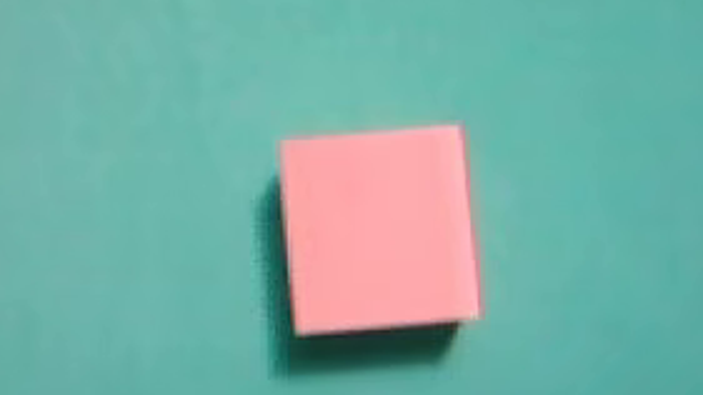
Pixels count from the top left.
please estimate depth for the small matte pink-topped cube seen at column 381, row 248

About 7.6 in.

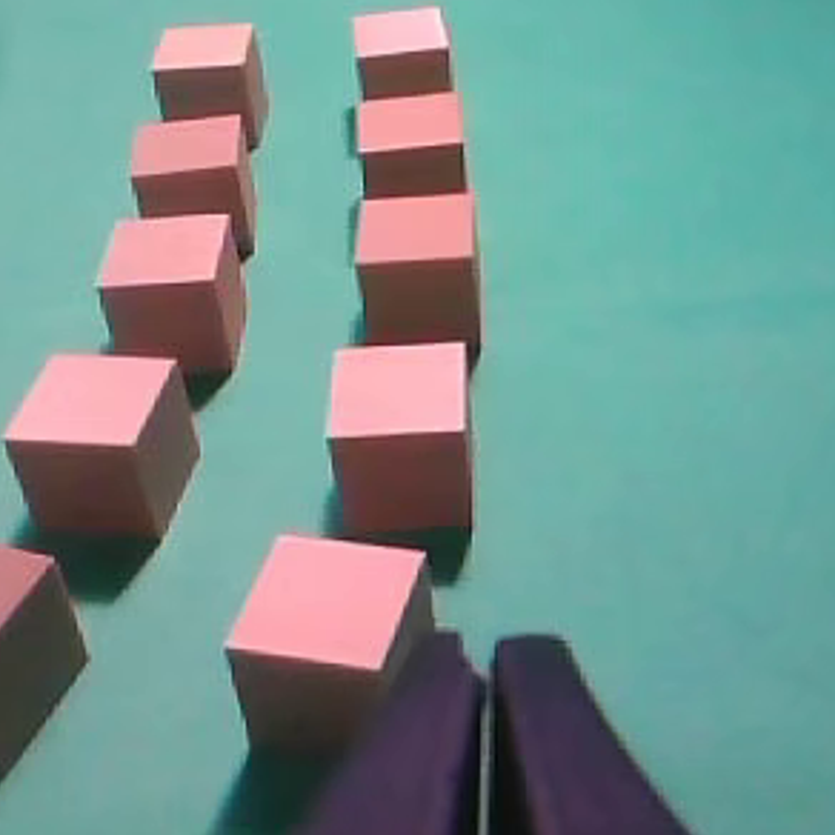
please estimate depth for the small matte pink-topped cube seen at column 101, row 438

About 11.9 in.

